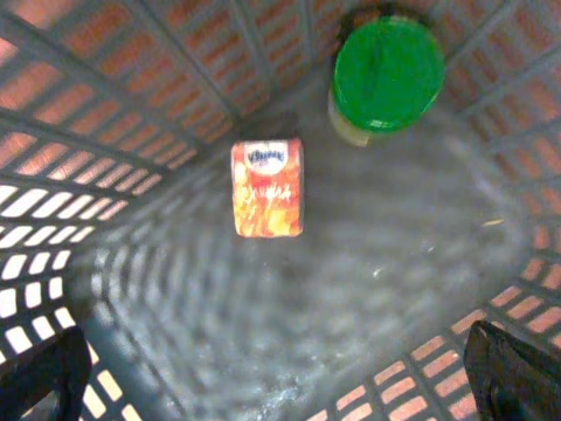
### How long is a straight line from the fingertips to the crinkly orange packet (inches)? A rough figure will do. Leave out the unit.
8

